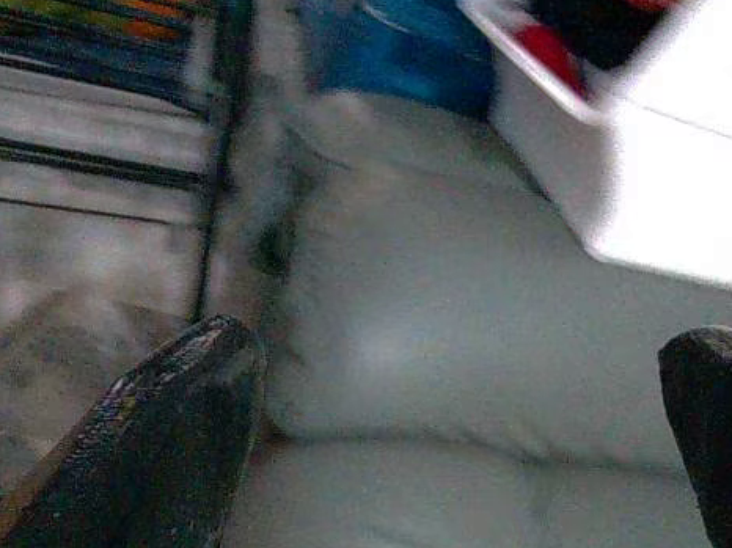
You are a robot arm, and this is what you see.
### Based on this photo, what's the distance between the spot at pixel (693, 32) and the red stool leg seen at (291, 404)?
I can't tell, because I don't see any red stool leg.

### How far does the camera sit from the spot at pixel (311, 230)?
Close to 54.5 cm.

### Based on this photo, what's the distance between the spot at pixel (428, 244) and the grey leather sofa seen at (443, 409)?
Straight line: 13.7 cm.

